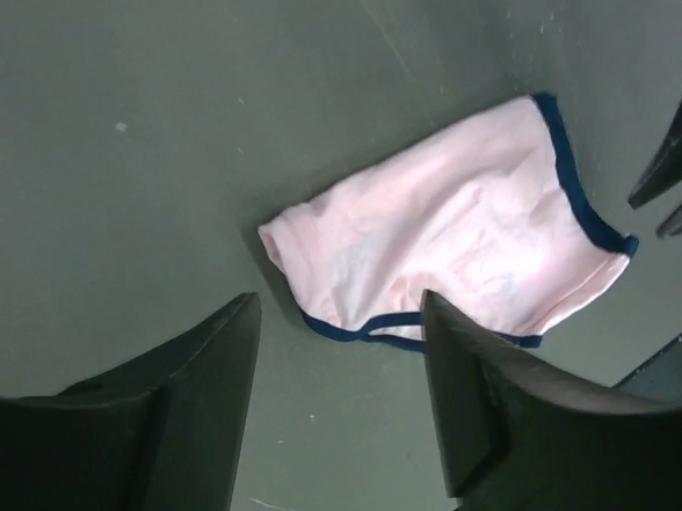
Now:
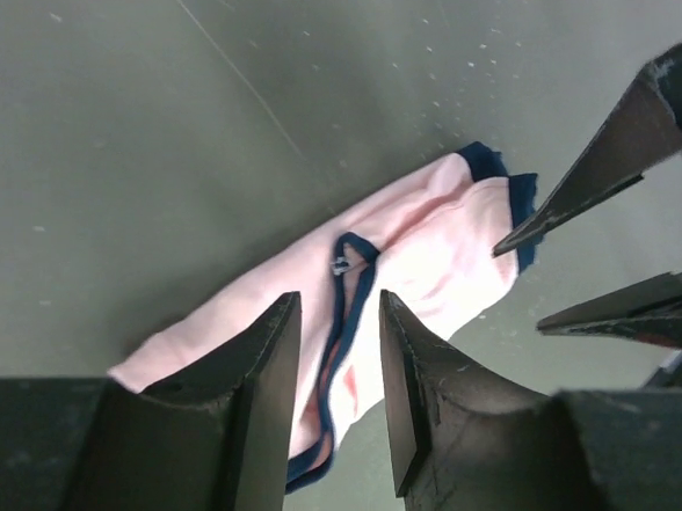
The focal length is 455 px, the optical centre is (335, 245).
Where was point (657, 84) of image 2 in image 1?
moved
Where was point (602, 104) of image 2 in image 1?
[653, 75]
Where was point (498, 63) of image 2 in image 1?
[563, 31]
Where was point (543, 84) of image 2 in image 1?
[601, 52]
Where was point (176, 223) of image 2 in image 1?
[325, 112]
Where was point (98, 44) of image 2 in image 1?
out of view
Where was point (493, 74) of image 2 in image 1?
[559, 40]
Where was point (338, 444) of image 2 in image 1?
hidden
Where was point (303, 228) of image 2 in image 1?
[410, 132]
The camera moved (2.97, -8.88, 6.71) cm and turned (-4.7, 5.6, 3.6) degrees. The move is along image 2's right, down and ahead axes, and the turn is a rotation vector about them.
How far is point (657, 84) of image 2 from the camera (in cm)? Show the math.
Same point in image 1: it moved, so can't triangulate
Estimated depth ≈ 10.5 cm
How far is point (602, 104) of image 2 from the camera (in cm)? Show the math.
Same point in image 1: (653, 75)
Lens distortion: small
Without the rotation = (653, 75) rotated by (4.7, -5.6, -3.6) degrees = (589, 25)
Parallax in y = 25 - 104 = -79 px
Pixels from centre = 25 - 245 = -220 px
Depth = (focal length × move down - pixels from centre × move ahead) / parallax = (455 × (-8.88) - (-220) × 6.71) / (-79) = (-4040.4 - (-1476.2)) / (-79) = -2564.2 / (-79) = 32.5 cm
